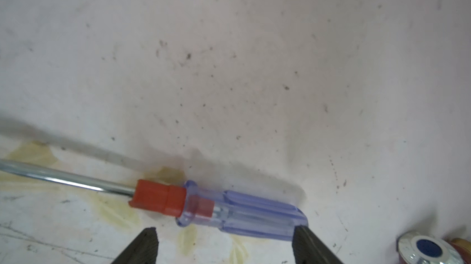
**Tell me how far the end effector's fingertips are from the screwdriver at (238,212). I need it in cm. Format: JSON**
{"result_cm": 1.5}

